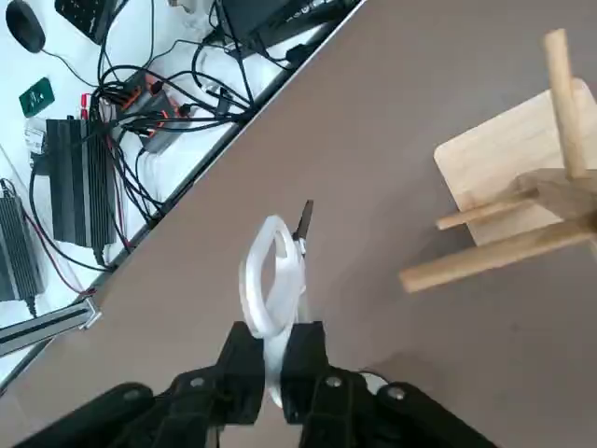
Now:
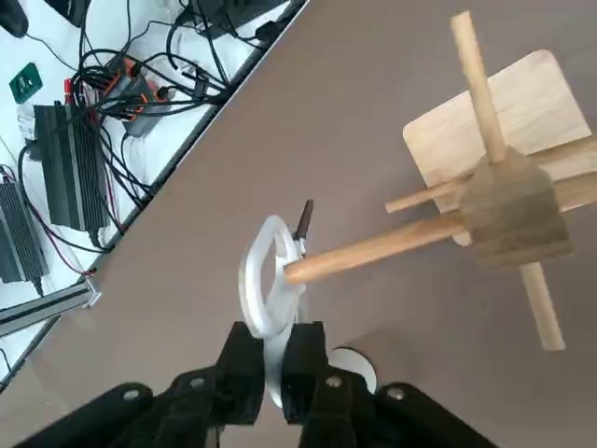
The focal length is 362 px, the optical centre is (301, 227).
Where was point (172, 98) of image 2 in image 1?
[193, 115]
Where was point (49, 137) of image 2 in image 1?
[61, 152]
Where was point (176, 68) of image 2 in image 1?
[200, 86]
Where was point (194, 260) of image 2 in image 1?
[206, 280]
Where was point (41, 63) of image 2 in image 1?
[55, 78]
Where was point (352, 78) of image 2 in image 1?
[382, 101]
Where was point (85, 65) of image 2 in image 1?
[105, 81]
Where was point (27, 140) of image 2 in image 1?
[33, 154]
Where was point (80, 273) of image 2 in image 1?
[79, 293]
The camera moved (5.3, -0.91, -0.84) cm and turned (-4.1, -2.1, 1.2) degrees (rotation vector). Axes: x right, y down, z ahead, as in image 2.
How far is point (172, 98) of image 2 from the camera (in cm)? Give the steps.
Match in image 1: (193, 115)
Lens distortion: small
Without the rotation = (193, 115) rotated by (4.1, 2.1, -1.2) degrees = (202, 89)
Disparity in x = 202 − 172 = 30 px
Pixels from centre = 202 − 301 = -99 px
Depth = (focal length × move right − pixels from centre × move ahead) / disparity = (362 × 5.3 − (-99) × (-0.84)) / 30 = (1918.6 − 83.16) / 30 = 1835.44 / 30 = 61.2 cm
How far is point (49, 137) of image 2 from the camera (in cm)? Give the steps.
Match in image 1: (61, 152)
Lens distortion: small
Without the rotation = (61, 152) rotated by (4.1, 2.1, -1.2) degrees = (74, 132)
Disparity in x = 74 − 49 = 25 px
Pixels from centre = 74 − 301 = -227 px
Depth = (focal length × move right − pixels from centre × move ahead) / disparity = (362 × 5.3 − (-227) × (-0.84)) / 25 = (1918.6 − 190.68) / 25 = 1727.92 / 25 = 69.1 cm
